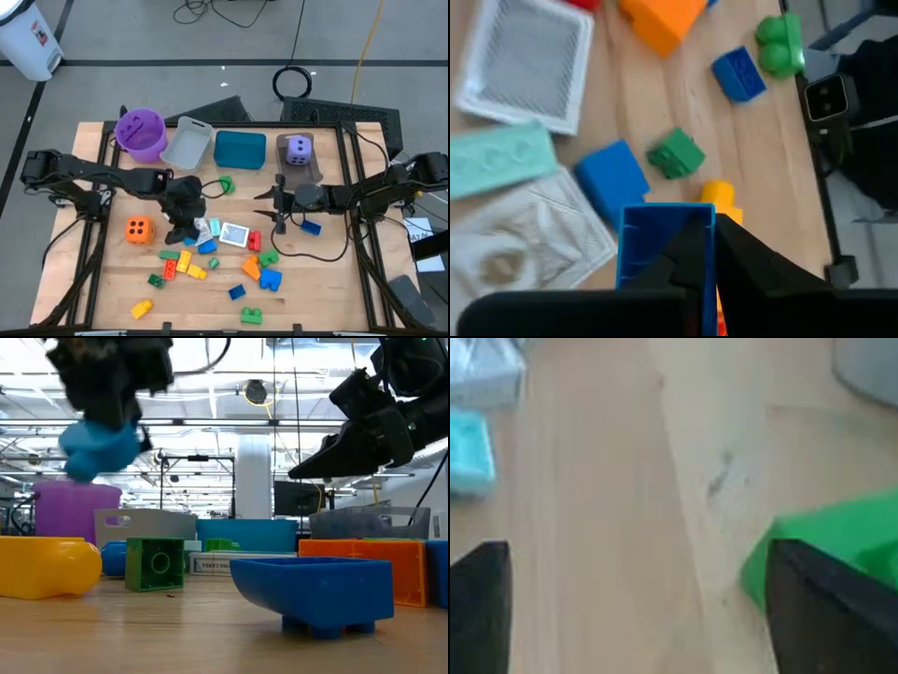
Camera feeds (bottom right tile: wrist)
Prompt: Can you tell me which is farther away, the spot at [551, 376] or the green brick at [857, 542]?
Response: the spot at [551, 376]

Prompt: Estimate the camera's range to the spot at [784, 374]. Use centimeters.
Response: about 36.1cm

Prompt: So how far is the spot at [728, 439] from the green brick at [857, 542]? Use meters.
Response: about 0.084m

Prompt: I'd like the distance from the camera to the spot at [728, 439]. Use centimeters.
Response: about 31.7cm

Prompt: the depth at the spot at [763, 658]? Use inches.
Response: about 9.7in

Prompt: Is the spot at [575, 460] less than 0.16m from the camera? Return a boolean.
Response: false

